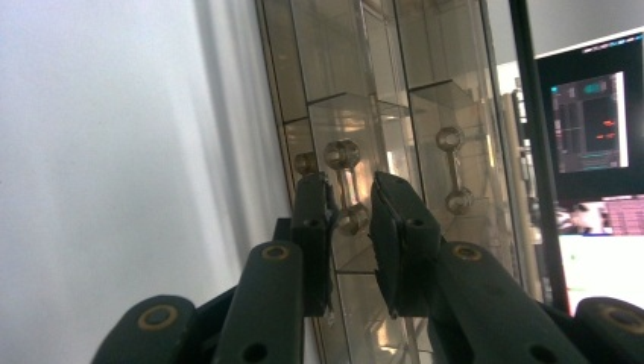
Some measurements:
If I'm looking through this camera, how far away is point (x=594, y=208)? Round it.
109cm.
Has point (x=198, y=208) got more than 30cm of space between it and the camera?
Nope.
Which sits further from the lens, point (x=219, y=264) or point (x=117, y=103)?
Point (x=219, y=264).
Between point (x=190, y=75) and point (x=117, y=103), what's the distance? Round it.
4cm.
need distance point (x=599, y=147) to point (x=219, y=264)
Round it.
131cm.
What distance separates point (x=599, y=147) from the camera? Round it.
105cm.
